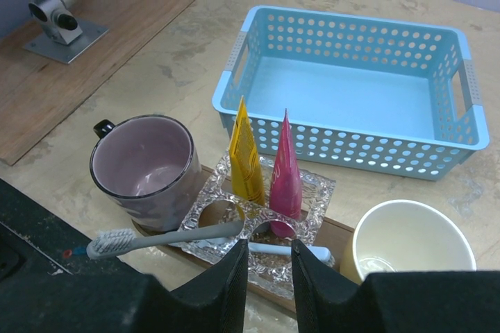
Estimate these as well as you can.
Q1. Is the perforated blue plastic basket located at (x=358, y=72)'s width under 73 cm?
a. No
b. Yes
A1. b

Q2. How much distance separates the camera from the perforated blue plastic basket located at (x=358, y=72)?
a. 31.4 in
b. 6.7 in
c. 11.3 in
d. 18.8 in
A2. d

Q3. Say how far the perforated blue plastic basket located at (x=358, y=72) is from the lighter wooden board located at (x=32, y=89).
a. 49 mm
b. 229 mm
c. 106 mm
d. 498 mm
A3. d

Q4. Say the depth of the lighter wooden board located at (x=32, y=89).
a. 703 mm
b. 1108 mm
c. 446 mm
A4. c

